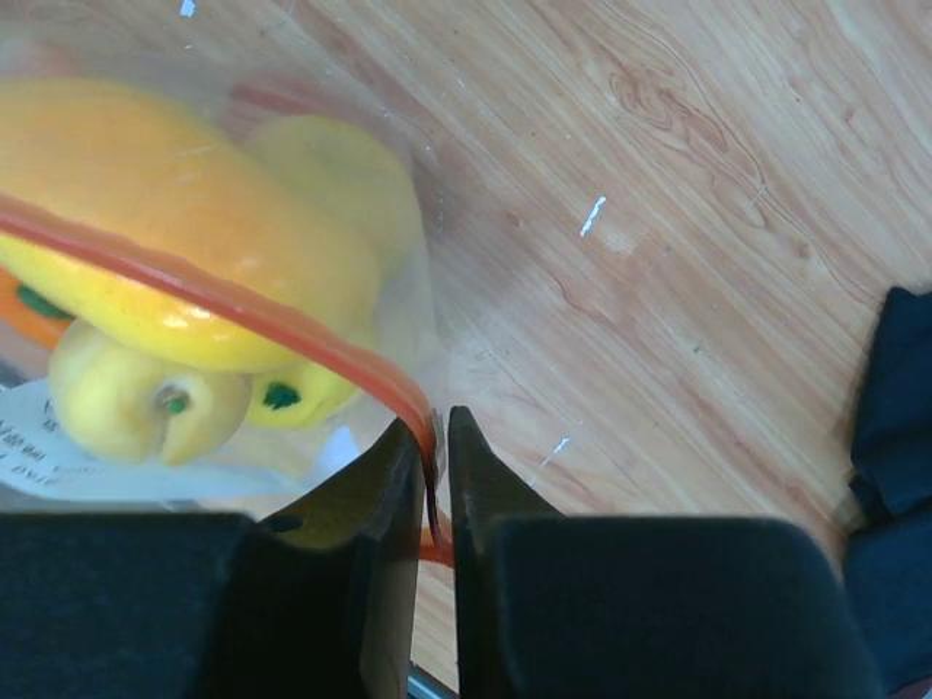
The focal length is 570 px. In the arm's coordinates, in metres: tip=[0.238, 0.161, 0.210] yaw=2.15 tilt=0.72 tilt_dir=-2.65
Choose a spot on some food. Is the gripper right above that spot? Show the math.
Food: pixel (131, 407)
Where the gripper would land: (424, 330)
Error right in the picture ~ -0.095 m
Error up in the picture ~ -0.004 m
Picture right, in the arm's axes = (cos(yaw), sin(yaw)) = (cos(2.15), sin(2.15)) = (-0.547, 0.837)
Picture up, in the arm's axes = (-sin(yaw), cos(yaw)) = (-0.837, -0.547)
Move = error right * picture right + error up * picture up = -0.095 * (-0.547, 0.837) + (-0.004) * (-0.837, -0.547) = (0.055, -0.077) m
Goal = tip + move = (0.238, 0.161) + (0.055, -0.077) = (0.293, 0.084) m
Distance to move = sqrt(0.055**2 + (-0.077)**2) = 0.095 m
Lined up (within 0.02 m)? 0.095 >= 0.02, so no
